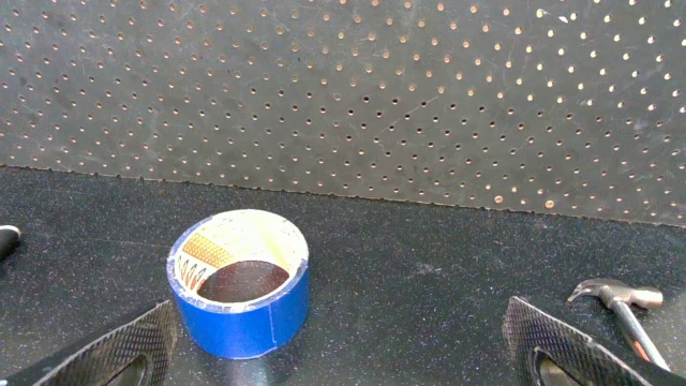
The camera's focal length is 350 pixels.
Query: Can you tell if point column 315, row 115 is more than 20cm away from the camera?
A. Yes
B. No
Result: A
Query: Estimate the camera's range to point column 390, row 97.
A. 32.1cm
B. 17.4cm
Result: A
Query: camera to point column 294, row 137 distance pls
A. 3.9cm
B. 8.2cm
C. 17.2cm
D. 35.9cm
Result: D
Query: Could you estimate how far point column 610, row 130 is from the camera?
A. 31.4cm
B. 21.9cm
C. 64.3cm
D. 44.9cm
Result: A
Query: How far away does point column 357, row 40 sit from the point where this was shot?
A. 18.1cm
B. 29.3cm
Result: B
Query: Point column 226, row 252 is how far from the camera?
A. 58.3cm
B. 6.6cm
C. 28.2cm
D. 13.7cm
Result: C
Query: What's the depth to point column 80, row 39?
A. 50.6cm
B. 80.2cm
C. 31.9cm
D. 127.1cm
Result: C
